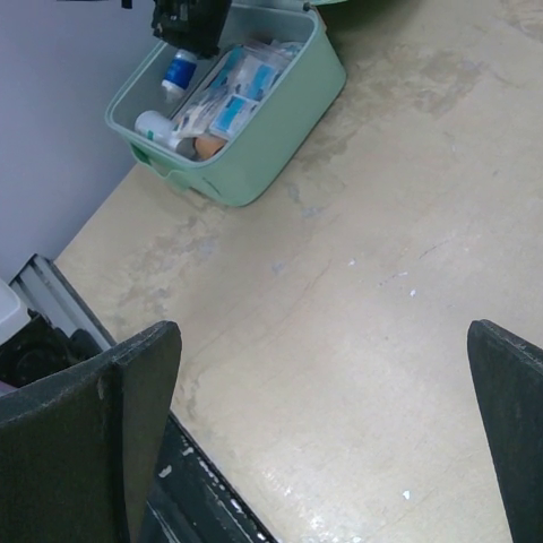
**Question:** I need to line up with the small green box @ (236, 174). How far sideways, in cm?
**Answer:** left 10

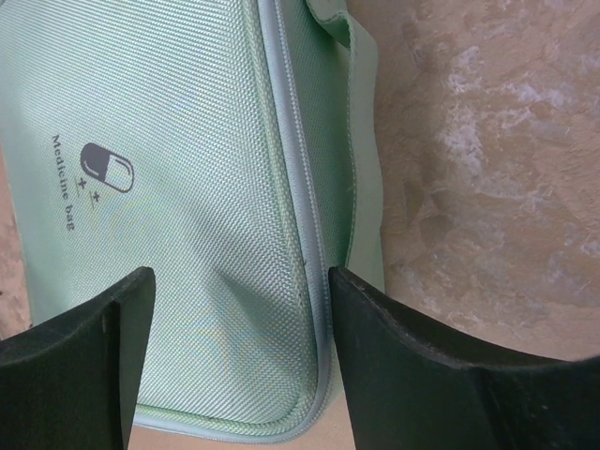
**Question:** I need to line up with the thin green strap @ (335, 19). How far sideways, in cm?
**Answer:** right 4

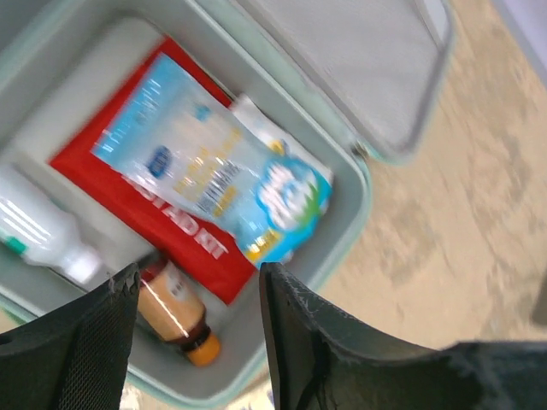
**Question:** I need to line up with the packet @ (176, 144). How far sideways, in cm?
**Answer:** left 3

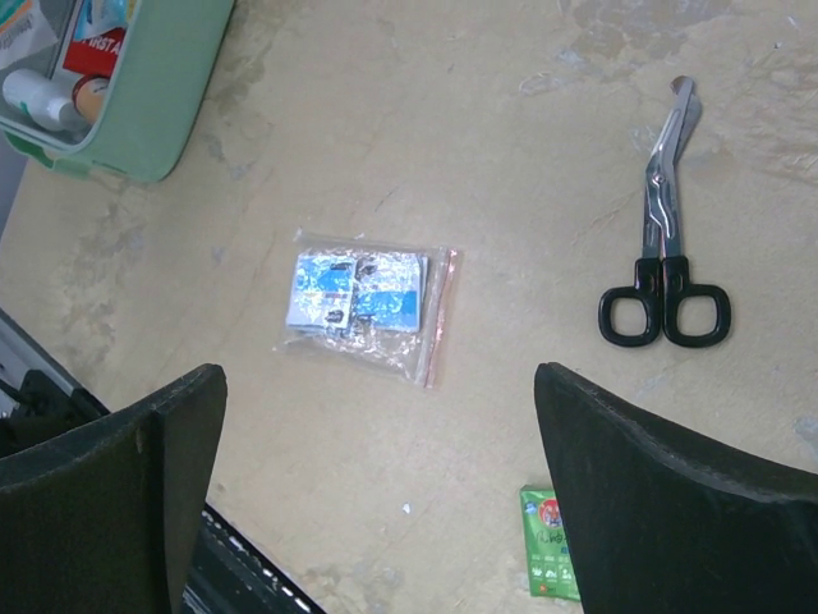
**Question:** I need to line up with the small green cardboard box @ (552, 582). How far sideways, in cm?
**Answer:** right 9

